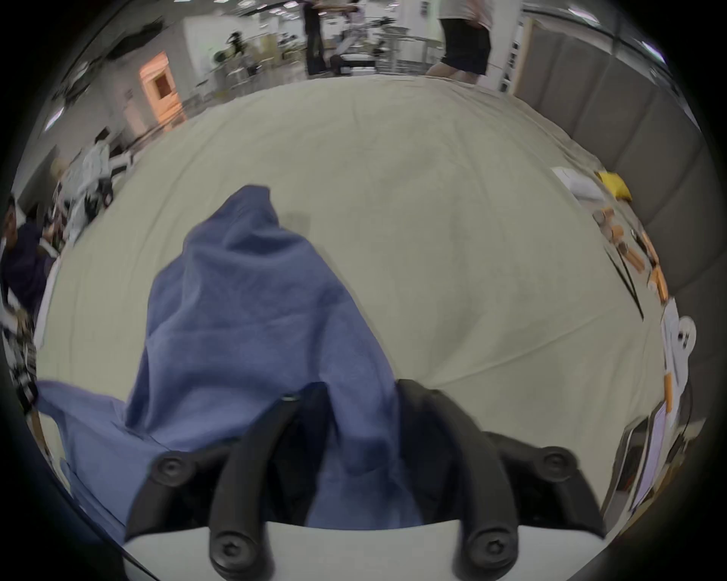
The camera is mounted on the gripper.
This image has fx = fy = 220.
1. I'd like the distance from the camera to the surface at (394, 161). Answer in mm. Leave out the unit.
179
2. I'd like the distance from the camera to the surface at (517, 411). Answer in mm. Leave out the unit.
91
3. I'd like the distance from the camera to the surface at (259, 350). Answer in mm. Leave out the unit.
177
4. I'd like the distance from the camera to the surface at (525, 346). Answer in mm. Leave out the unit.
107
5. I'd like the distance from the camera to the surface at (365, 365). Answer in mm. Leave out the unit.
157
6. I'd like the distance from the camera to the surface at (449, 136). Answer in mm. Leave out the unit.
207
